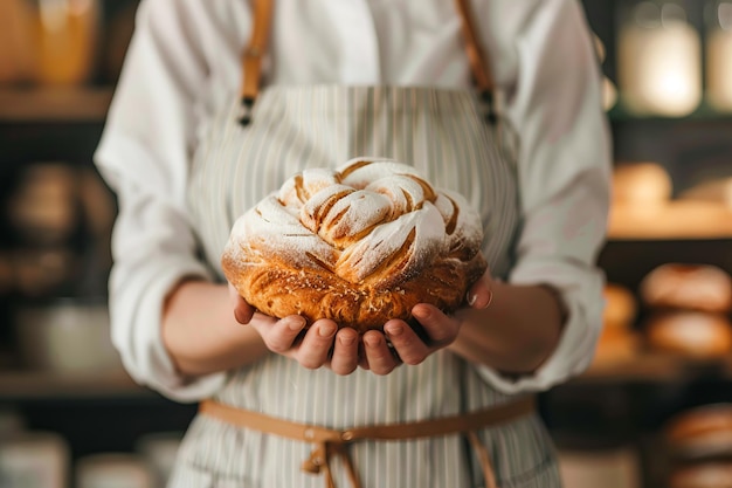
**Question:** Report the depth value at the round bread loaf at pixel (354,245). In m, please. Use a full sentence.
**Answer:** Measured from the camera, the round bread loaf at pixel (354,245) is 1.06 m away.

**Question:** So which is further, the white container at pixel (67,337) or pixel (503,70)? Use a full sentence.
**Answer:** Of the white container at pixel (67,337) and pixel (503,70), the more remote from the camera is the white container at pixel (67,337).

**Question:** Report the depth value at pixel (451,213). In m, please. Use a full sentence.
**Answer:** The z-distance from the camera to pixel (451,213) is 1.11 m.

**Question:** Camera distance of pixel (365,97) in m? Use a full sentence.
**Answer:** The camera sees pixel (365,97) at a depth of 1.34 m.

